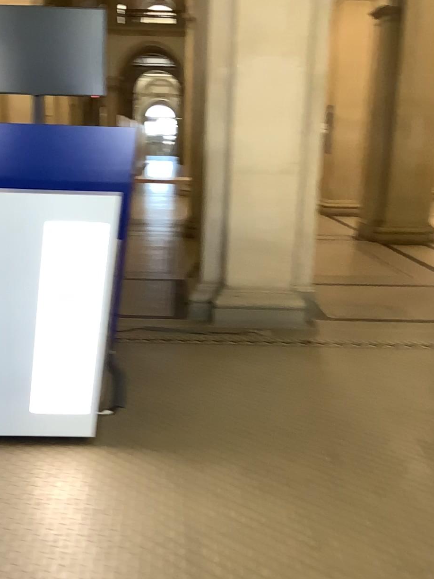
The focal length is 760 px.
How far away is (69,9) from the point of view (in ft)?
16.4

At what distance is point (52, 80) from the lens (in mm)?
4873

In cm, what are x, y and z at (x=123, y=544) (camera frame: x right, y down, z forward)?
(-33, 90, 262)

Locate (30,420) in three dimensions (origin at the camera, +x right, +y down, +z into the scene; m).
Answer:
(-0.86, 0.61, 3.44)

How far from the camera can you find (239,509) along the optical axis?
2.93m

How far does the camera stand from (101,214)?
3278mm

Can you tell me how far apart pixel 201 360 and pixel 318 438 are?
1333 millimetres

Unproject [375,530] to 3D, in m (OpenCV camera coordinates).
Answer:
(0.59, 0.90, 2.81)

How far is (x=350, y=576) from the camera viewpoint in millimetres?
2500

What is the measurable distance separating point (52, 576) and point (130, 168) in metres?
3.00

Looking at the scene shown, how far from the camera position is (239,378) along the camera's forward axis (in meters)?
4.53

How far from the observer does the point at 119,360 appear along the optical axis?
4787mm

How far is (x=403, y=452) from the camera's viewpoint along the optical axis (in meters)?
3.57

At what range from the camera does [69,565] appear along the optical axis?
97.2 inches
